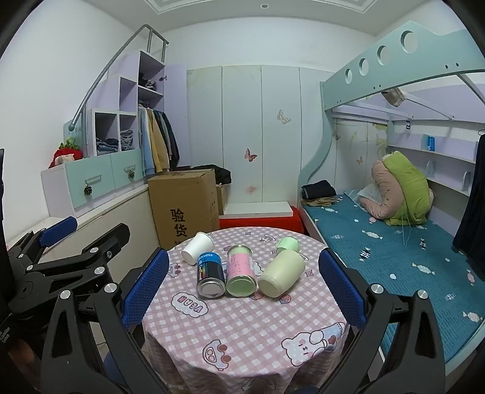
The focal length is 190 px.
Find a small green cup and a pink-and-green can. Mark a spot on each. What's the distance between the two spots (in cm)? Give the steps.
Small green cup: pixel (289, 244), depth ~ 50.5 cm
Pink-and-green can: pixel (241, 270), depth ~ 38.8 cm
Offset across the image ~ 13.6 cm
Depth offset = 50.5 - 38.8 = 11.7 cm
Total distance = sqrt(offset across the image**2 + depth offset**2) = sqrt(13.6**2 + 11.7**2) = 17.9 cm
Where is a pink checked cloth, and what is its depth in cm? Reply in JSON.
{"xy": [242, 333], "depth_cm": 28.7}
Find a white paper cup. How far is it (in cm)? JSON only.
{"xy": [198, 248], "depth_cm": 51.9}
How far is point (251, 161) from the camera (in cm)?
186.5
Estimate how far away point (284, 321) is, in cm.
30.8
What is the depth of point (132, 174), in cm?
118.7
